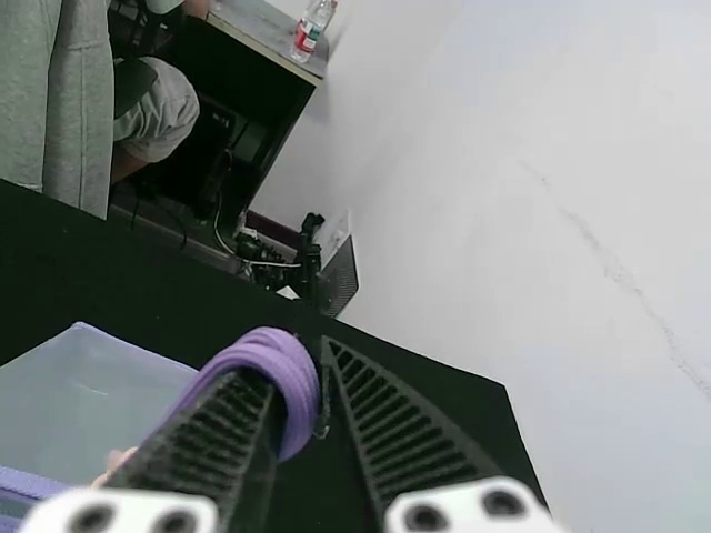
The spot at x=71, y=321 and the spot at x=214, y=62: which of them is farther from the lens?
[1] the spot at x=71, y=321 [2] the spot at x=214, y=62
-> 2
At what distance from the camera does the spot at x=164, y=303 appear?
[1] 0.07 m [2] 0.48 m [3] 0.26 m [4] 0.14 m
-> 2
Say the depth of the spot at x=378, y=459.
[1] 0.09 m [2] 0.18 m [3] 0.35 m
-> 1
Please determine how far apart the spot at x=378, y=459 and the spot at x=71, y=321 are.
[1] 0.21 m [2] 0.41 m
-> 2
I'd like to know which is nearer the camera: the spot at x=374, y=78 or the spot at x=16, y=287.
[1] the spot at x=16, y=287 [2] the spot at x=374, y=78
-> 1
Looking at this photo, what's the depth of the spot at x=64, y=354?
[1] 0.24 m [2] 0.40 m [3] 0.67 m [4] 0.14 m
-> 2
Estimate how far the spot at x=374, y=78 lies from the spot at x=16, y=287 in the physical scene.
[1] 4.29 m [2] 1.16 m [3] 2.23 m [4] 0.60 m
-> 2
